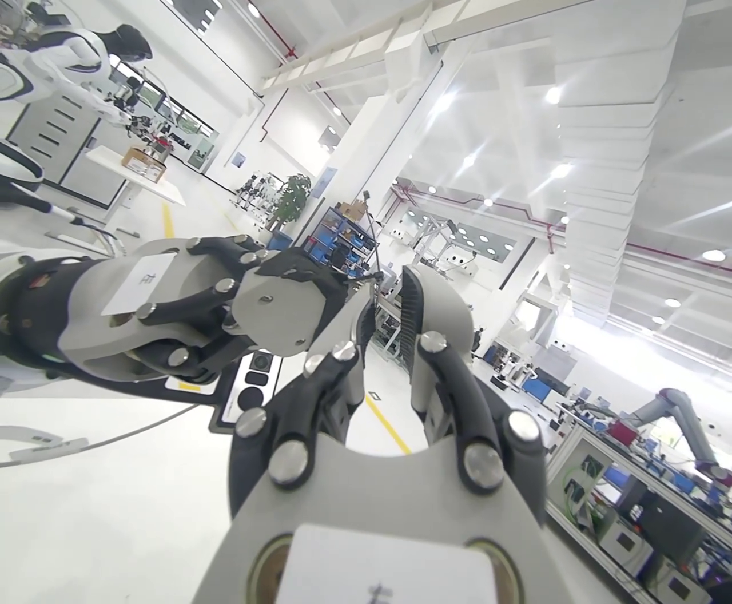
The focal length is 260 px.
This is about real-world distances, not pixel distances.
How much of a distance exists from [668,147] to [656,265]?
584.3 cm

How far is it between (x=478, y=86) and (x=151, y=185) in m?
9.46

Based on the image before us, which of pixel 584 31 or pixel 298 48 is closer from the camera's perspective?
pixel 584 31

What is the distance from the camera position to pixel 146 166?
2.13 metres

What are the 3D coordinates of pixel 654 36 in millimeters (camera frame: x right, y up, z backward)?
(5341, 4941, -5039)

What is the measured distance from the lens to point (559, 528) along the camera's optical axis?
7.754 ft

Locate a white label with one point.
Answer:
(140, 282)

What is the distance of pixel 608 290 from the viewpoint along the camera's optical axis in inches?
471.25

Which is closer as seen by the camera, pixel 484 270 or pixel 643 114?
pixel 643 114

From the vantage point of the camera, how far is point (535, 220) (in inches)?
482.96

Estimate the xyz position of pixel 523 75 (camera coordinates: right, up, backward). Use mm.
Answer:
(4009, 6126, -7542)

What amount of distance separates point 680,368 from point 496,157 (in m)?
11.19

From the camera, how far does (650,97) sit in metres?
6.07

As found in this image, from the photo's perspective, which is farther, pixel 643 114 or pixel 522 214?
pixel 522 214

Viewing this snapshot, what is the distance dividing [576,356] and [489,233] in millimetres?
6702

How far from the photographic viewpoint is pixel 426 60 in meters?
5.98

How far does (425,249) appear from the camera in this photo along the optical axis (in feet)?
15.82

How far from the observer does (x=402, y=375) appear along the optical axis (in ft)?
12.49
